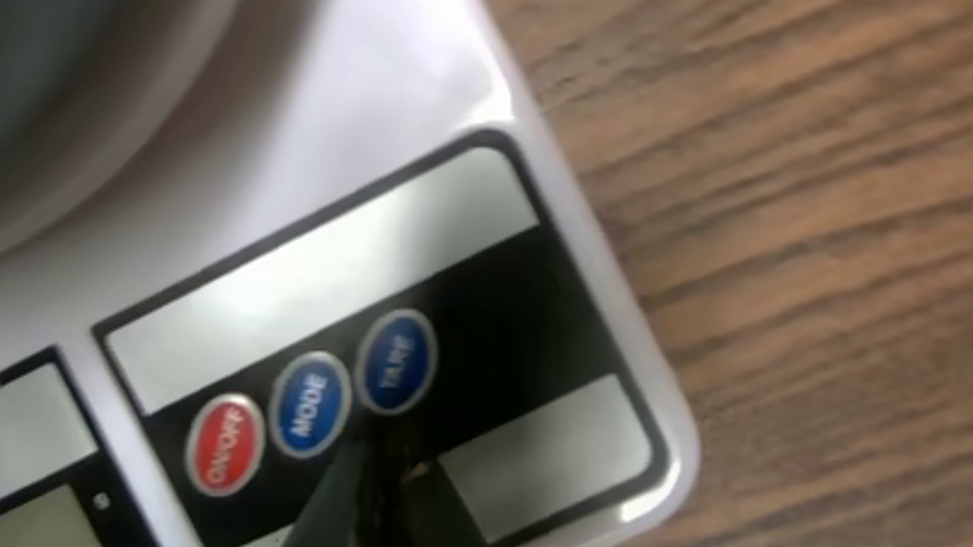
How far should the jaws open to grab the button near [311, 402]? In cm, please.
1.1 centimeters
Length of the straight line joining the white scale near [465, 83] and the button near [311, 402]?
(a) 5.1 centimeters
(b) 3.2 centimeters
(c) 2.1 centimeters
a
